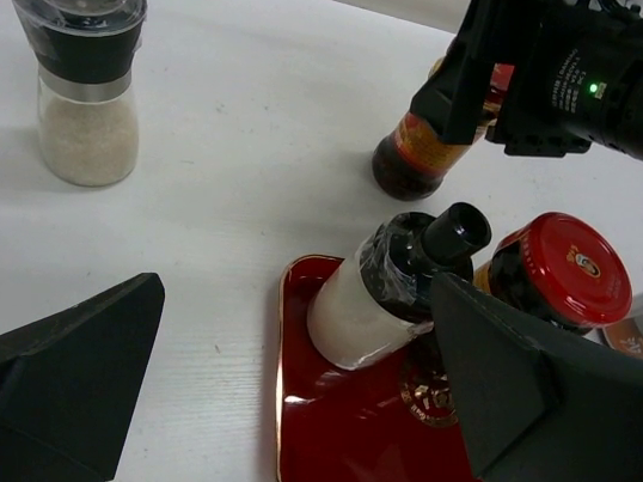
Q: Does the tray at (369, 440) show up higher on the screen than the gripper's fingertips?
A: no
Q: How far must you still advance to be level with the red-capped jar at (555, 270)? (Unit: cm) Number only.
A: 3.3
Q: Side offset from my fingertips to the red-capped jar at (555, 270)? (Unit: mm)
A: right 112
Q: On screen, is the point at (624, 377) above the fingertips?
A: no
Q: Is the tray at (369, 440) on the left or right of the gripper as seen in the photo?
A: right
